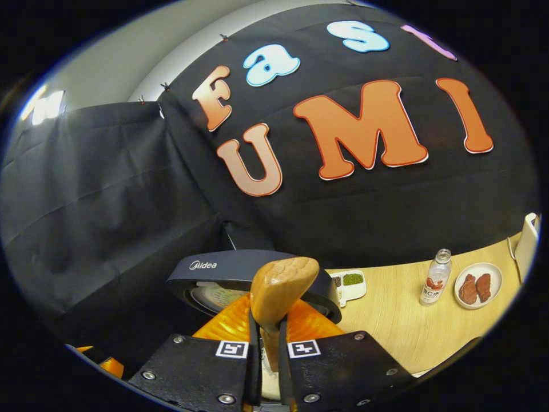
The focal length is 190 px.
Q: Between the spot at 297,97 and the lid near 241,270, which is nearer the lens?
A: That's the lid near 241,270.
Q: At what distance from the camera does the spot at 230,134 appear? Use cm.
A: Maybe 70.6 cm.
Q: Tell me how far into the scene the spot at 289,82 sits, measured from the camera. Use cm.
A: It's about 49.4 cm away.
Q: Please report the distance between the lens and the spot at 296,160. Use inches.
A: 24.3 in.
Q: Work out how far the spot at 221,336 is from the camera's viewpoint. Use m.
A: Looks like 0.072 m.
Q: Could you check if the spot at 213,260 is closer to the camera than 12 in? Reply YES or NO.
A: YES
